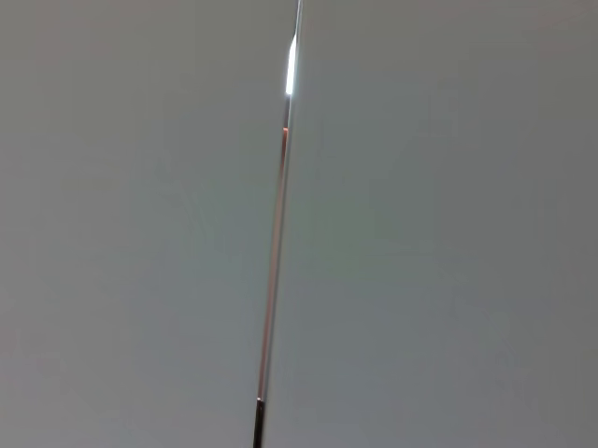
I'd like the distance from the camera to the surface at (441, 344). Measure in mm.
About 381 mm.
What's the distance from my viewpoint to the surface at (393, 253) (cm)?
About 38.9 cm.
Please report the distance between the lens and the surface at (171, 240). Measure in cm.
About 36.9 cm.
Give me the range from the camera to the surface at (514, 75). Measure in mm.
About 431 mm.
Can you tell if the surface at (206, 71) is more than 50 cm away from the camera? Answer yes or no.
No.
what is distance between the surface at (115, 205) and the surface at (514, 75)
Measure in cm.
About 30.5 cm.
